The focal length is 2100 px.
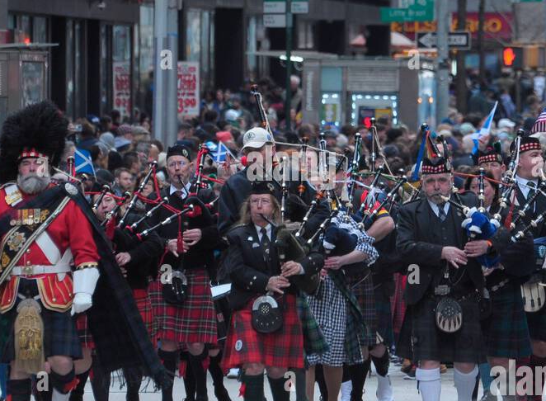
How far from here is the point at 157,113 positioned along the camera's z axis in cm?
2502

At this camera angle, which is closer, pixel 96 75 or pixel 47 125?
pixel 47 125

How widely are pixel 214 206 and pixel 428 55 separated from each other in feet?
77.9

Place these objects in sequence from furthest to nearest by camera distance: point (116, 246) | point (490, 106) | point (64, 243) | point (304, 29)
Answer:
point (304, 29) > point (490, 106) > point (116, 246) > point (64, 243)

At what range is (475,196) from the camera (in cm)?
1366

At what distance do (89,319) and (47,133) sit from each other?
3.81ft

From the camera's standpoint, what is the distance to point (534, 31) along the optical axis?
79.7 metres

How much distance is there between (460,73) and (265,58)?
41.2 feet

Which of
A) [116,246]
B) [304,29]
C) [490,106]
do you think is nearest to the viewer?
[116,246]

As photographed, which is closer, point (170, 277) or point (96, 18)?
point (170, 277)

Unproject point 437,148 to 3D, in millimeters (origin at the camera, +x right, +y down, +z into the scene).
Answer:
(1037, -330, 13211)

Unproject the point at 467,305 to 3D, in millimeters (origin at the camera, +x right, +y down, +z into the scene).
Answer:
(1191, 645, 12848)

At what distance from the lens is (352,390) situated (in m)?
14.5

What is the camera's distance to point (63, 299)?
38.9ft

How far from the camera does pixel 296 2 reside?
3040 cm

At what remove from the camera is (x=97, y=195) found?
14910 mm

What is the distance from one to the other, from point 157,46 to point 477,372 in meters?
11.8

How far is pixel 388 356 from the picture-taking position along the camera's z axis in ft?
51.5

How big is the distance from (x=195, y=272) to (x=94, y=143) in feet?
27.7

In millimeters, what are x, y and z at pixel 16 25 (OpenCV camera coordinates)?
(-4668, -3195, 38270)

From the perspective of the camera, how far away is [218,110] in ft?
119

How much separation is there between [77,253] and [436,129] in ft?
57.5

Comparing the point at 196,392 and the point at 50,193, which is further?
the point at 196,392
